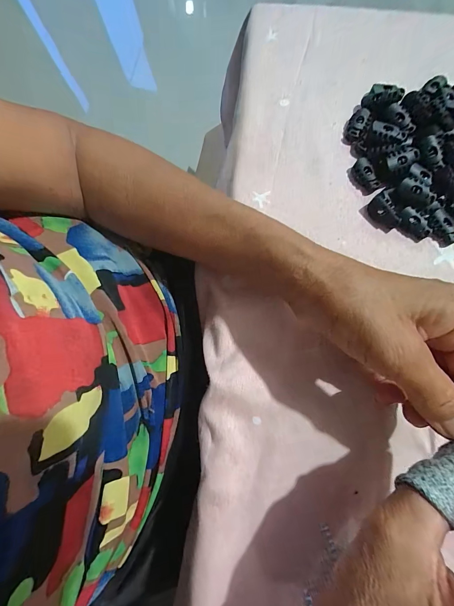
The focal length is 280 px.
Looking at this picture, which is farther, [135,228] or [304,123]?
[304,123]

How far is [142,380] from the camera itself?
19.4 cm

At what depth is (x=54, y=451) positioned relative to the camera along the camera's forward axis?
0.400 feet

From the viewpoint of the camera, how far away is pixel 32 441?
11.3cm

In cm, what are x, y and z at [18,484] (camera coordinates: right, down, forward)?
(-7.8, 6.8, 10.7)

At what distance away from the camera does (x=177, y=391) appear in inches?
8.88

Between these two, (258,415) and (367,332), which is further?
(258,415)

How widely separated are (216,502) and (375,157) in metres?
0.291

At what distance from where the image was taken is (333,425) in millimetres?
204

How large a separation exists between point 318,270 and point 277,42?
0.850 ft

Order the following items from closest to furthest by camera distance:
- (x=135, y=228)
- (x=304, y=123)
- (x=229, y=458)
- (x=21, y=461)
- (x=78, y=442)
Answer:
1. (x=21, y=461)
2. (x=78, y=442)
3. (x=229, y=458)
4. (x=135, y=228)
5. (x=304, y=123)

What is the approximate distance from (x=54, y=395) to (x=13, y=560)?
0.059 meters

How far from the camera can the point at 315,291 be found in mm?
154

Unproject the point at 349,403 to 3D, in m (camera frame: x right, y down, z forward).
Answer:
(0.089, 0.073, 0.206)

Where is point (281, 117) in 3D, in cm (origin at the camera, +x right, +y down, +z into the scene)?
(4.9, -16.6, 25.3)

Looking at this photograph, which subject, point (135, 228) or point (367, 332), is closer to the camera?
point (367, 332)

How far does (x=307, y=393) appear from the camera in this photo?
20.8cm

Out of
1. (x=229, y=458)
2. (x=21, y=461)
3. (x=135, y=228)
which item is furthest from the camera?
(x=135, y=228)

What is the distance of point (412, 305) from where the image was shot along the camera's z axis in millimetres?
145

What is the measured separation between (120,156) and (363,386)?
24.3cm

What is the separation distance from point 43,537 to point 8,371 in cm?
7.4

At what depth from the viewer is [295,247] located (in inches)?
6.32

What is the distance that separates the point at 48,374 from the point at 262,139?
0.241 m
